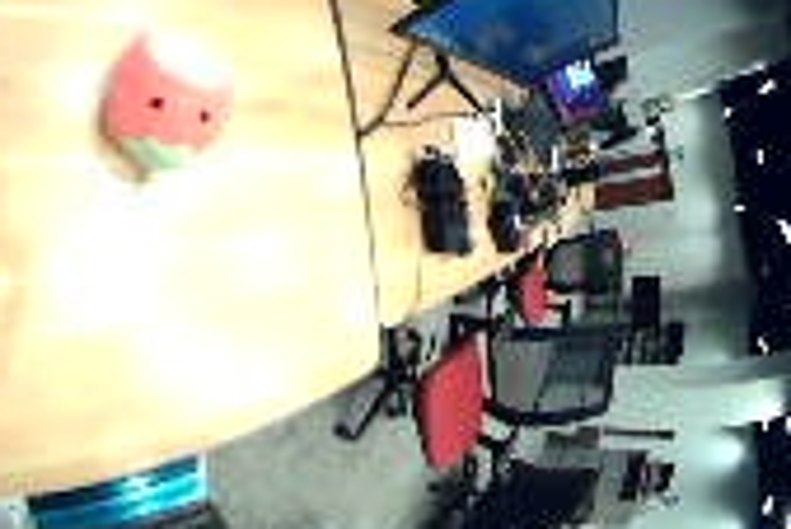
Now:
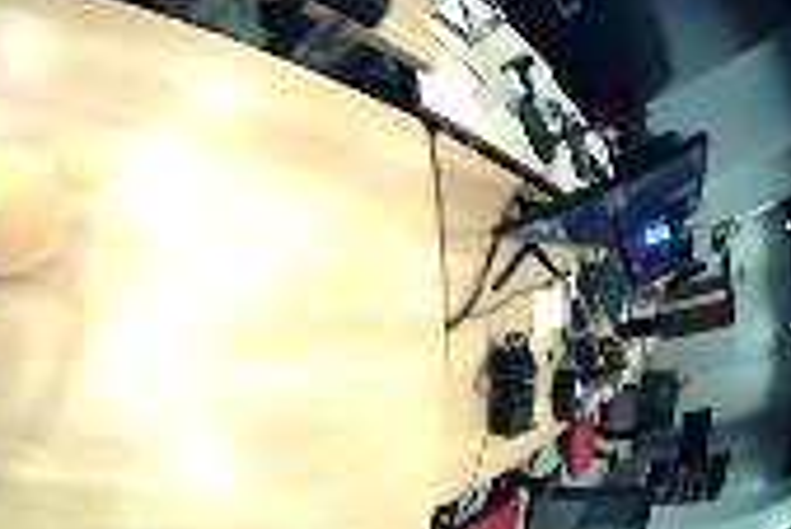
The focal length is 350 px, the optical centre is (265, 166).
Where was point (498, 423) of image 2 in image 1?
[431, 235]
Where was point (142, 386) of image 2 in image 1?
[27, 173]
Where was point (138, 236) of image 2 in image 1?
[12, 32]
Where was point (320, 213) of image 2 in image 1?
[201, 7]
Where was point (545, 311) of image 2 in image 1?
[469, 139]
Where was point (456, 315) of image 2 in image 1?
[369, 123]
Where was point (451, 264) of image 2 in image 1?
[357, 75]
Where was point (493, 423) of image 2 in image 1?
[426, 235]
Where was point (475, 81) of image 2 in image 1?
out of view
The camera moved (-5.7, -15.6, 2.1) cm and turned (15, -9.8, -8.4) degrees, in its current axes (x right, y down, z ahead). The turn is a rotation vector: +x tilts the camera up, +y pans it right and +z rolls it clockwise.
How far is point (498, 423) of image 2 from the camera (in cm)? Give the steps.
In image 1: (431, 235)
Lens distortion: too large to triangulate
Depth: about 51.9 cm
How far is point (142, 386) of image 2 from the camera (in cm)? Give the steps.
In image 1: (27, 173)
Lens distortion: too large to triangulate
Depth: about 29.8 cm
